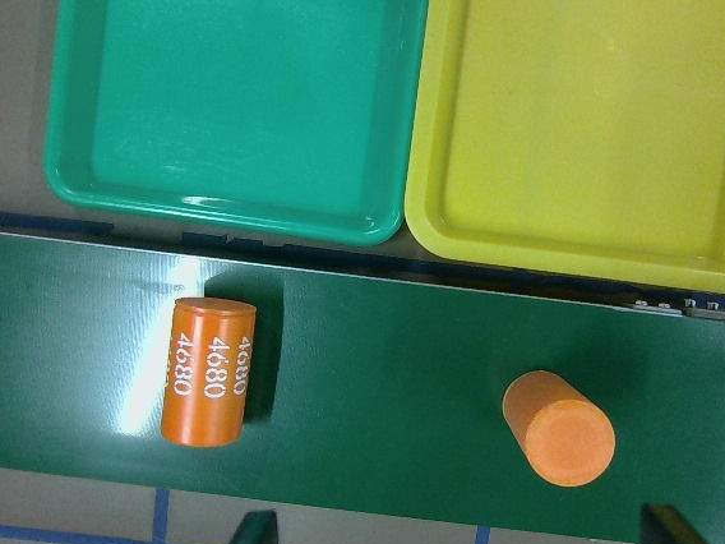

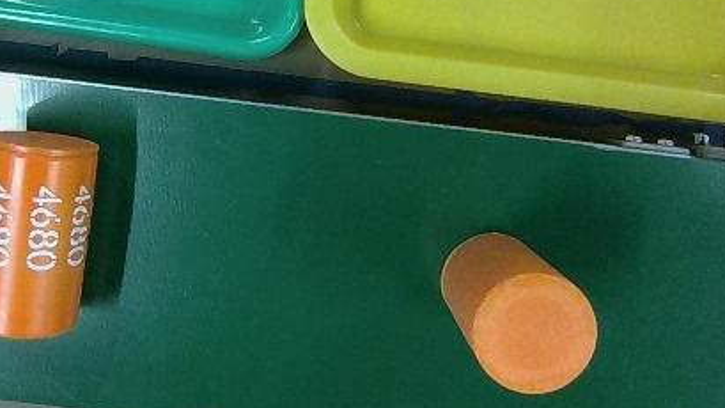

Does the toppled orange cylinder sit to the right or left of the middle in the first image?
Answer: right
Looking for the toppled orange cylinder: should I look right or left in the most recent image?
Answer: right
